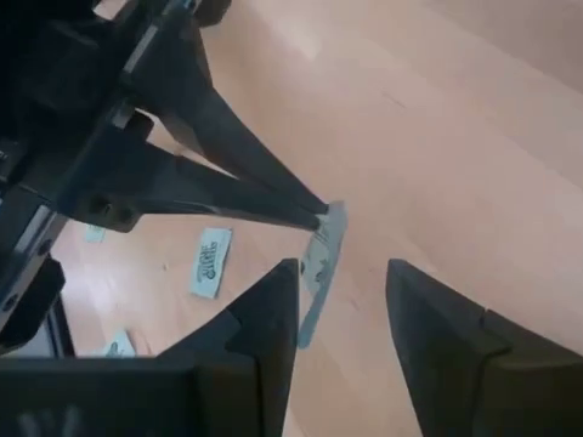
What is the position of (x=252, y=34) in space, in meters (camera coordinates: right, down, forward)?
(-0.042, -0.198, 0.424)

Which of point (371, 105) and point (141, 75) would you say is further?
point (371, 105)

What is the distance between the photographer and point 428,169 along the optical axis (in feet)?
0.910

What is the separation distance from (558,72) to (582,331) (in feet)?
0.543

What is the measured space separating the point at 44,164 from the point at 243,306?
8.6 centimetres

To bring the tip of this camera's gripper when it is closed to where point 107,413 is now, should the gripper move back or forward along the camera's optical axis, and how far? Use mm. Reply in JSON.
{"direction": "back", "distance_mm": 72}

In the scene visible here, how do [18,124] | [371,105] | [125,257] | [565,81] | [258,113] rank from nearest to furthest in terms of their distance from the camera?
1. [18,124]
2. [565,81]
3. [371,105]
4. [258,113]
5. [125,257]

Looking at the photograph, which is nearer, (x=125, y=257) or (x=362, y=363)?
(x=362, y=363)

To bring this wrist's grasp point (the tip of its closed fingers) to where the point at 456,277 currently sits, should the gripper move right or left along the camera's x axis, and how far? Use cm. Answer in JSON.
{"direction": "right", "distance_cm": 9.0}

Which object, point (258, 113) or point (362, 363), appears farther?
point (258, 113)

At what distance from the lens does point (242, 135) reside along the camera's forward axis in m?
0.137

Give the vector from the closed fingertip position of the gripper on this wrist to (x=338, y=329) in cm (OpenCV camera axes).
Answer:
(1.8, 6.0, 16.8)

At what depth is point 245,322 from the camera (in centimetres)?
7.1

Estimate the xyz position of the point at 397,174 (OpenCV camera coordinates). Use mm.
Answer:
(79, -33, 288)

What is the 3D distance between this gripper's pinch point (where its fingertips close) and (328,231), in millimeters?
35

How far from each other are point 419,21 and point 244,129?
0.254 m

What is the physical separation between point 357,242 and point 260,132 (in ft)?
0.495

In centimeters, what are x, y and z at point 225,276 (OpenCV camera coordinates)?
(-5.6, 4.9, 34.2)

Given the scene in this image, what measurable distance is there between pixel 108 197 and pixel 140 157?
0.016 m

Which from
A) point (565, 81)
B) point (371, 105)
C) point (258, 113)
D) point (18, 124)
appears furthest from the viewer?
point (258, 113)

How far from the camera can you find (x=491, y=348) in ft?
0.200

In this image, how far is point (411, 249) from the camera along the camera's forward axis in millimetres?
267

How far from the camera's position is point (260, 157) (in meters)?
0.137

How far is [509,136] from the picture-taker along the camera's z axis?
0.836ft

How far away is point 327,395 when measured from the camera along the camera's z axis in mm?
266

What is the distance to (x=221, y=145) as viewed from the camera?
0.443 feet

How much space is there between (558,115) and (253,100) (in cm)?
26.1
